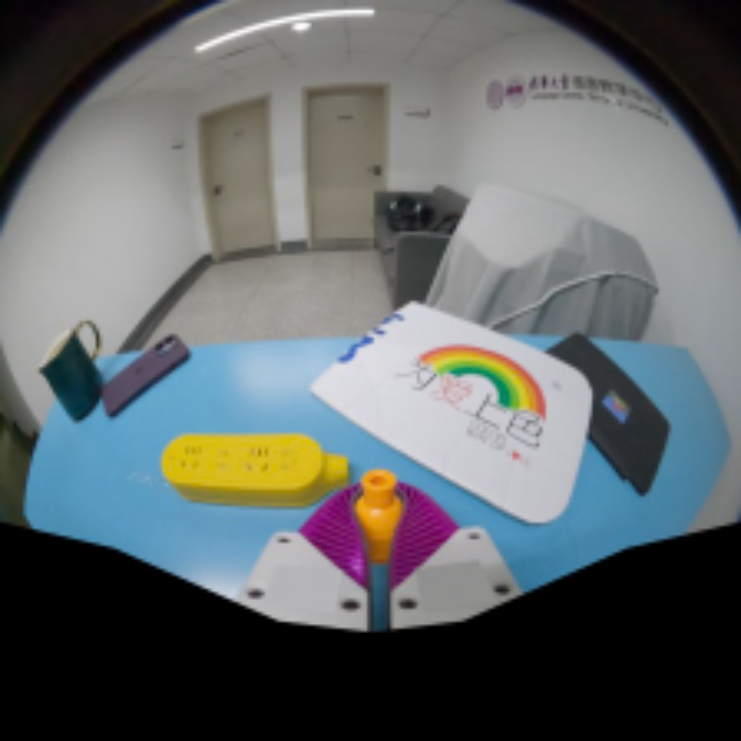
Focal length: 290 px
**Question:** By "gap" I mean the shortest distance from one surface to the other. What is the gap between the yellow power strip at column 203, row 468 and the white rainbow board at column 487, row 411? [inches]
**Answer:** ~1.8 inches

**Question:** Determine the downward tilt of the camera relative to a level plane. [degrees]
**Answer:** ~42 deg

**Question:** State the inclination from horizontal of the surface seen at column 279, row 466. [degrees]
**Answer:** ~1 deg

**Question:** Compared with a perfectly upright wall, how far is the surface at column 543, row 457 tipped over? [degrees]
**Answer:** ~86 deg

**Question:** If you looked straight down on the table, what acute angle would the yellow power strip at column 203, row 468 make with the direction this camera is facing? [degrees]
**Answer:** ~85 deg

